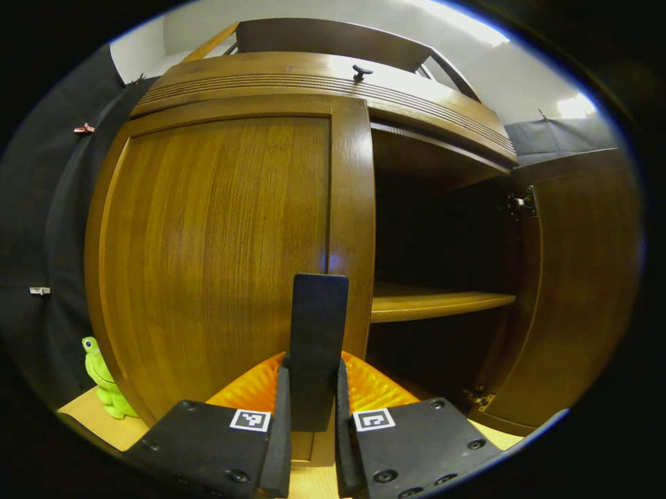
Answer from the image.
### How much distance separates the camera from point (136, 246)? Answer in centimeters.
13.5

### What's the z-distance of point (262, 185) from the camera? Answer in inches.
6.2

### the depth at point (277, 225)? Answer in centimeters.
15.8

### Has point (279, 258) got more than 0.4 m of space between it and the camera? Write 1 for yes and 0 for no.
0

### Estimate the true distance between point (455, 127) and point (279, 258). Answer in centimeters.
29.2

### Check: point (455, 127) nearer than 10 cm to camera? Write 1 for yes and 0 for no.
0

